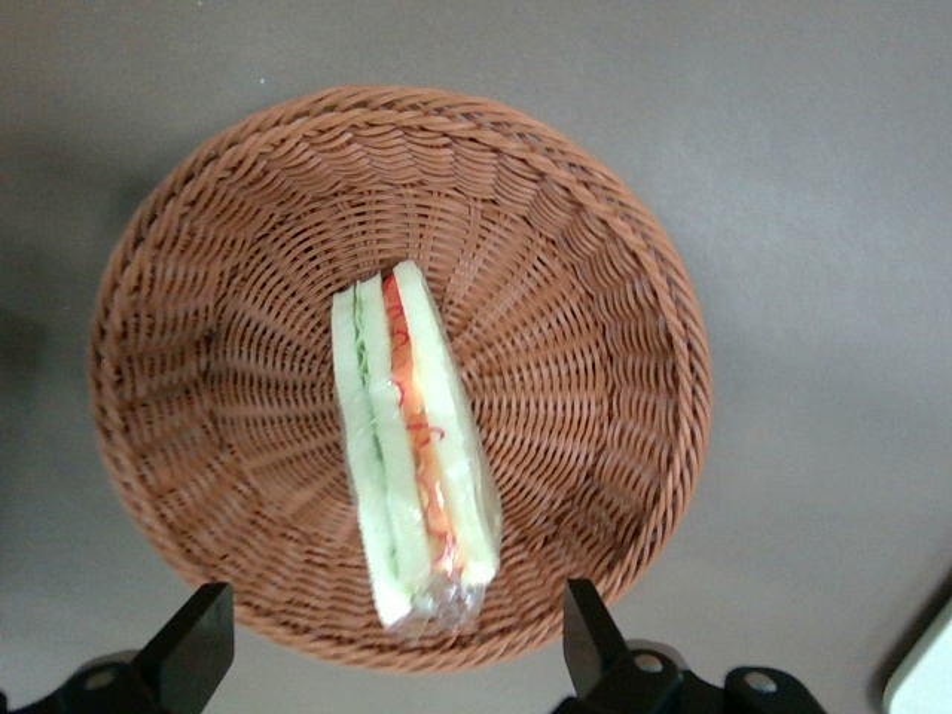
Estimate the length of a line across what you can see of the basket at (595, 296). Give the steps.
True size ≈ 28.5 cm
Opposite edges: (153, 192), (647, 563)
Size in the image = √((647 − 153)² + (563 − 192)²) = 618 px
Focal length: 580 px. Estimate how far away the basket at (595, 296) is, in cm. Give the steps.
Distance = focal length × true size / size in the image = 580 × 28.5 / 618 = 26.7 cm
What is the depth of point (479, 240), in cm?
28.8
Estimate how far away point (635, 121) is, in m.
0.283
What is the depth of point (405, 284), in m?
0.266
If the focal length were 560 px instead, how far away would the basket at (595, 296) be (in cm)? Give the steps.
Distance = focal length × true size / size in the image = 560 × 28.5 / 618 = 25.8 cm
